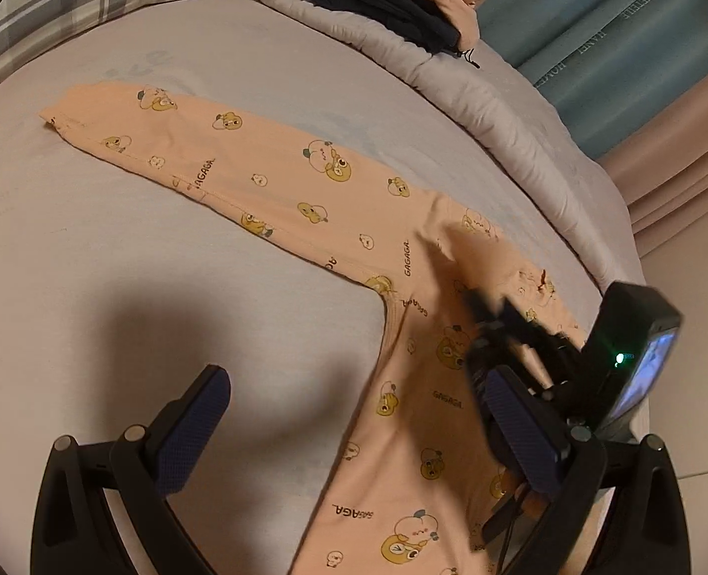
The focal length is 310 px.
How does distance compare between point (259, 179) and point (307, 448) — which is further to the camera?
point (259, 179)

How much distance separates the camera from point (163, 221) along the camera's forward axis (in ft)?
0.593

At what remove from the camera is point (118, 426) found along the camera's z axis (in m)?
0.129

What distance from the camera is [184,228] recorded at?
0.615ft

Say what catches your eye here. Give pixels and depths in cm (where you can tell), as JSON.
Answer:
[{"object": "folded grey duvet", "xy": [460, 71], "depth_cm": 34.4}, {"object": "grey bed sheet", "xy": [111, 280], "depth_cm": 15.3}, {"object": "plaid pillow", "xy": [87, 1]}]

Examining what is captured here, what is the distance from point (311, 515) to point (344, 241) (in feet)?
0.685

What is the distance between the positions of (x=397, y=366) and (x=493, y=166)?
1.189 feet

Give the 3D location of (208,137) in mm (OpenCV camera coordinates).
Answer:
(-124, -126, 214)

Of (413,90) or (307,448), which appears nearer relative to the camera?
(307,448)

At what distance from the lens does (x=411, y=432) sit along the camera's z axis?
0.210m

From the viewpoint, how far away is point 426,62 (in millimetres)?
337

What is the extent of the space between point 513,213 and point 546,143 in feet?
0.773

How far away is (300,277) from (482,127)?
14.13 inches

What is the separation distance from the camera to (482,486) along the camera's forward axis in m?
0.223

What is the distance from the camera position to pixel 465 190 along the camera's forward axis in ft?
1.160

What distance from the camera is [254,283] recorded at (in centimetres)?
20.1

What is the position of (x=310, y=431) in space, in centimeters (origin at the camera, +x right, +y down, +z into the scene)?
(-2.9, 9.6, 18.6)
